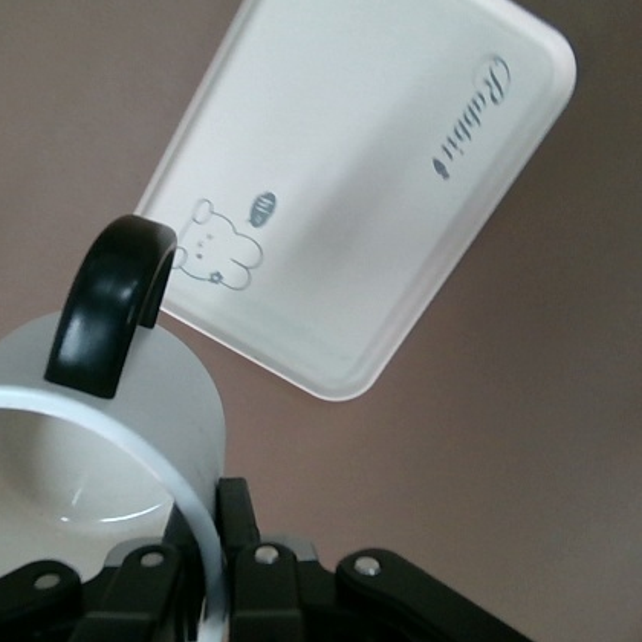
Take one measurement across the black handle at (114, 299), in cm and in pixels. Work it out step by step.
Physical size ≈ 4.1 cm
Opposite edges: (84, 391), (142, 217)
Size in pixels = √((142 − 84)² + (391 − 217)²) = 183 px
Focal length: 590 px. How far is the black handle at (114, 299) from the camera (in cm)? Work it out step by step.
Distance = focal length × physical size / size in pixels = 590 × 4.1 / 183 = 13.2 cm
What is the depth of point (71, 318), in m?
0.120
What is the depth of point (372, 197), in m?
0.431
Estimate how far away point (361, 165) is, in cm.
42.6
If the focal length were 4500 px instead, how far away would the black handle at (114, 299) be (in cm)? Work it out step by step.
Distance = focal length × physical size / size in pixels = 4500 × 4.1 / 183 = 100.8 cm
